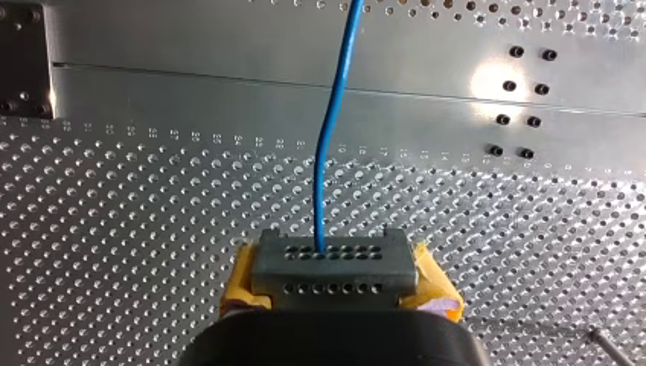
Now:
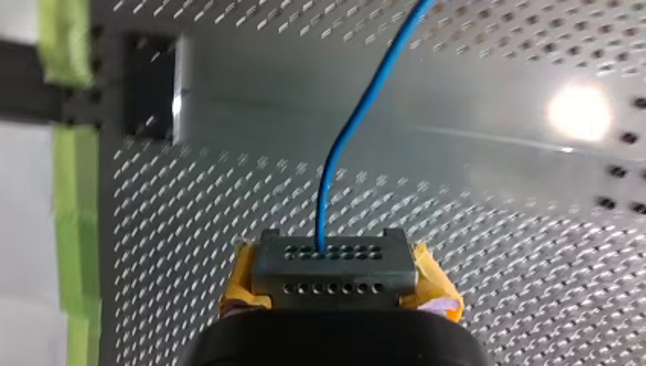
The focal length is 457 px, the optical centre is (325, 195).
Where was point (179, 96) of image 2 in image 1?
[51, 70]
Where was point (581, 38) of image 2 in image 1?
out of view
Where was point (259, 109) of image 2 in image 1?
[144, 77]
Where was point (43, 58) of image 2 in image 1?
out of view
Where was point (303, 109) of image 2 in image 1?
[192, 75]
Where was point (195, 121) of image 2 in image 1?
[75, 95]
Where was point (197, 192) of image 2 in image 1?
[86, 173]
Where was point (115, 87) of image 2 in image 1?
out of view
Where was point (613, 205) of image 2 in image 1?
[500, 151]
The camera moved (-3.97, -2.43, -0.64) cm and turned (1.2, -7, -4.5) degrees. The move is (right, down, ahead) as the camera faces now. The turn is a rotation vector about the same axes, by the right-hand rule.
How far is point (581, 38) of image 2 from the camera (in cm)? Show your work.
Same point in image 1: out of view, so can't triangulate
Depth by eye ≈ 38.6 cm
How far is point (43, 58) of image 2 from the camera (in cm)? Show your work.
Same point in image 1: out of view, so can't triangulate
Depth by eye ≈ 45.3 cm
